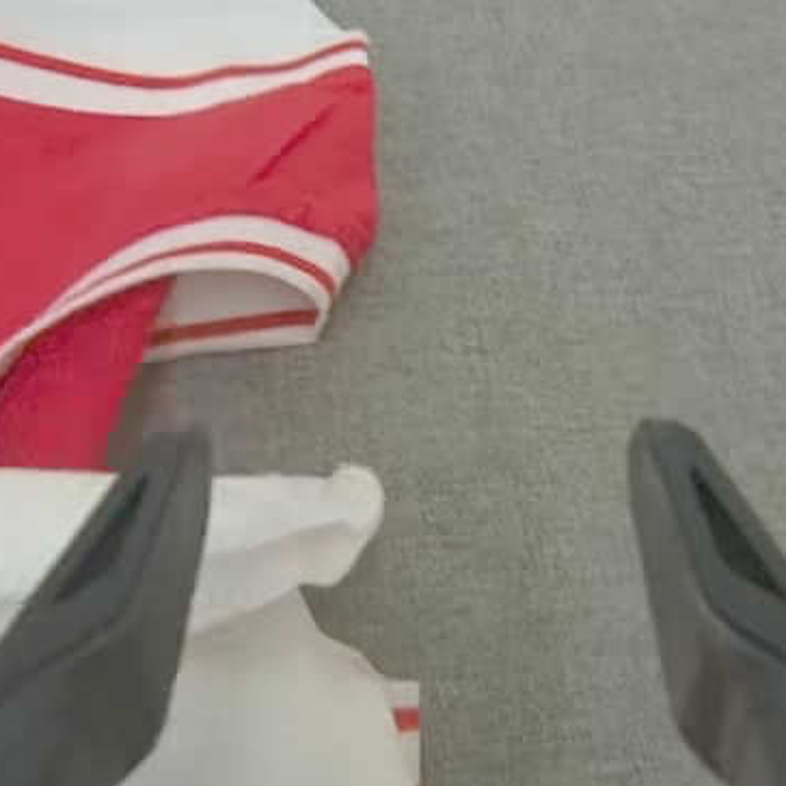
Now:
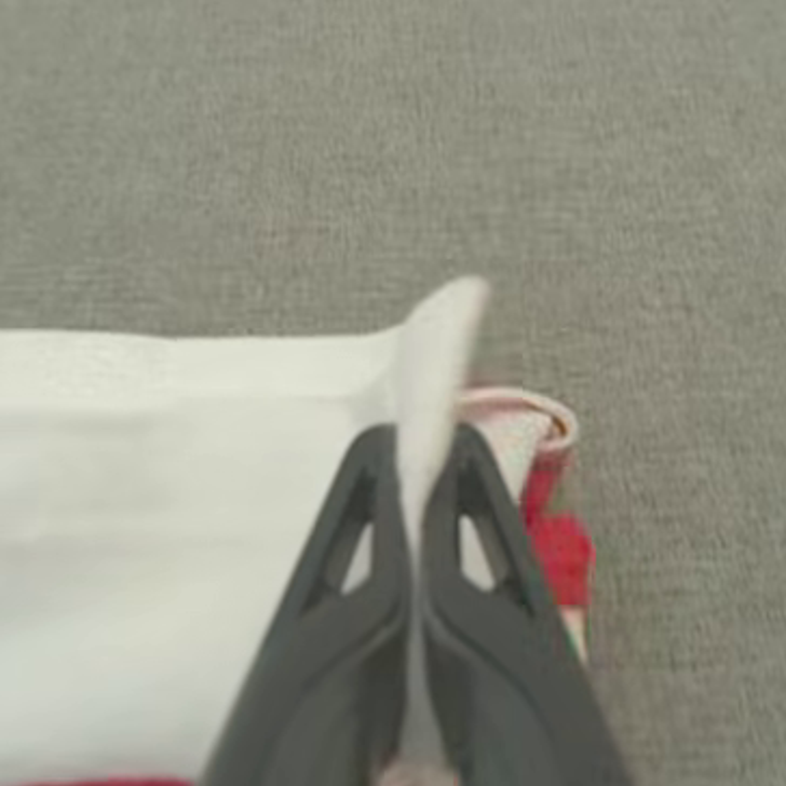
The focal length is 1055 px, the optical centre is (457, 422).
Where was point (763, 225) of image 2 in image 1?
[551, 273]
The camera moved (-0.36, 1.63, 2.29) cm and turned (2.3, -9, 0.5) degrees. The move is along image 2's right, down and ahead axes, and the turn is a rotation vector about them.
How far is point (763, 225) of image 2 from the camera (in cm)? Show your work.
In image 1: (551, 273)
Lens distortion: small
With the camera's turn undone = (551, 273) rotated by (-2.3, 9, -0.5) degrees = (720, 311)
Disparity in y = 311 - 225 = 86 px
Pixels from centre = 311 - 422 = -111 px
Depth = (focal length * move down - pixels from centre * move ahead) / disparity = (1055 * 1.63 - (-111) * 2.29) / 86 = (1719.65 - (-254.19)) / 86 = 1973.84 / 86 = 23.0 cm
